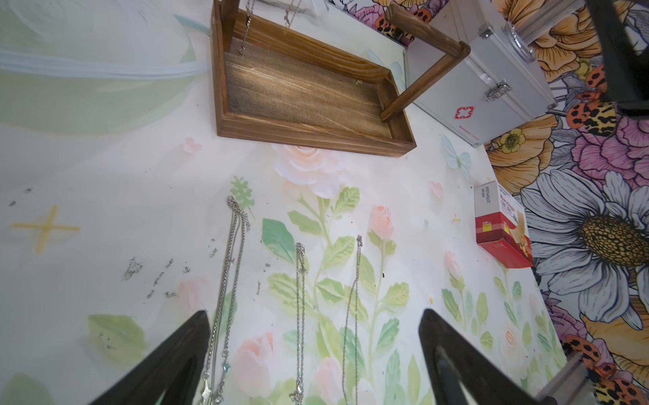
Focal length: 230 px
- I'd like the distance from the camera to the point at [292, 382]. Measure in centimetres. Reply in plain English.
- Estimated at 20.7 cm.
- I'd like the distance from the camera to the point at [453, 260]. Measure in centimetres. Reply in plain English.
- Estimated at 38.8 cm.
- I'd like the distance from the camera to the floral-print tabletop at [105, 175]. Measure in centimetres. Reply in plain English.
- Estimated at 18.8 cm.
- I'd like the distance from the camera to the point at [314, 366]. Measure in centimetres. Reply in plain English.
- Estimated at 22.1 cm.
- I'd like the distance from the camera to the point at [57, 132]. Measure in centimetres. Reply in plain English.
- Estimated at 18.2 cm.
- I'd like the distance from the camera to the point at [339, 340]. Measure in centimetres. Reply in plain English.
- Estimated at 24.3 cm.
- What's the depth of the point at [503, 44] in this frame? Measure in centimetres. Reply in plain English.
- That's 38.5 cm.
